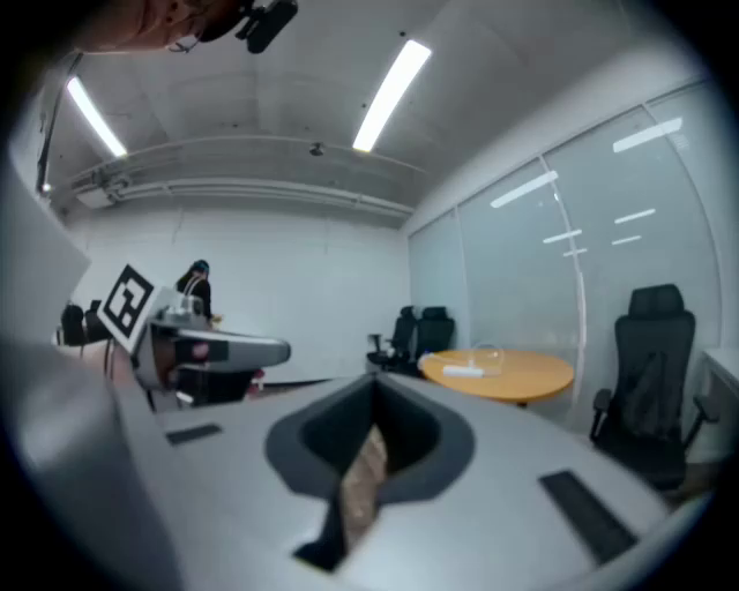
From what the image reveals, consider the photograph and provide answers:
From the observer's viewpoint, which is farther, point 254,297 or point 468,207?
point 254,297

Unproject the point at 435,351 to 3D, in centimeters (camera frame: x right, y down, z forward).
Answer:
(73.4, 70.8, 190.7)

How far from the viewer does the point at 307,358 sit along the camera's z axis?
2.32 m

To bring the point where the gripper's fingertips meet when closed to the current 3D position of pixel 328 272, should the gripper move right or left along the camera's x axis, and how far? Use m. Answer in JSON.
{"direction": "left", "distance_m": 0.662}

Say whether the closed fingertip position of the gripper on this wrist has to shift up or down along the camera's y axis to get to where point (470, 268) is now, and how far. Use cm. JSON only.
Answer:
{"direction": "up", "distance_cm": 29.8}

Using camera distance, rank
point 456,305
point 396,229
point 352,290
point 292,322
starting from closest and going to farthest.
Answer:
point 456,305
point 292,322
point 352,290
point 396,229

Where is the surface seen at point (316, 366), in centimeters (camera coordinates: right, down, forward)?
(-82.0, 110.3, 235.1)

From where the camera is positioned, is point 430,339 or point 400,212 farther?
point 400,212

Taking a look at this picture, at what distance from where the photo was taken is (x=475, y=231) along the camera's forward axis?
1651mm

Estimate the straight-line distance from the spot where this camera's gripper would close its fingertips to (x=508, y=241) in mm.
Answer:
1797

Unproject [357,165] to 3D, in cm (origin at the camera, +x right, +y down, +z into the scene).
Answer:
(-23.9, -189.8, 228.7)

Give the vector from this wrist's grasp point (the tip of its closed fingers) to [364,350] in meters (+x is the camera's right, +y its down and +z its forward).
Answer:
(-0.131, 0.870, 2.507)

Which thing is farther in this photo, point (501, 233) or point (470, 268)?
point (470, 268)

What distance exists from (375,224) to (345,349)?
2120 millimetres

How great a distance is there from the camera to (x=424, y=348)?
2036 mm

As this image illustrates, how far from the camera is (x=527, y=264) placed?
45.67 inches

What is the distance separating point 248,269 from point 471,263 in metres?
2.87

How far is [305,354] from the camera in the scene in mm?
2313

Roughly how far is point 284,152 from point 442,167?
2247mm

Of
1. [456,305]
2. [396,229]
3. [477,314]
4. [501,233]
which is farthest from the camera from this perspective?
[396,229]

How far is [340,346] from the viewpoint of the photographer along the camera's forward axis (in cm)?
249.5

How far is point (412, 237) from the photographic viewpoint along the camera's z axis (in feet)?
8.96

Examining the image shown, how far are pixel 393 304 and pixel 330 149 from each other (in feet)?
8.57

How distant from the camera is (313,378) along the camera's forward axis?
2313 millimetres

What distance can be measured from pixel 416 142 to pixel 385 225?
56.67 inches

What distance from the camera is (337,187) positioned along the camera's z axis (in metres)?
2.44

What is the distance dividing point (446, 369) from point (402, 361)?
146.8 cm
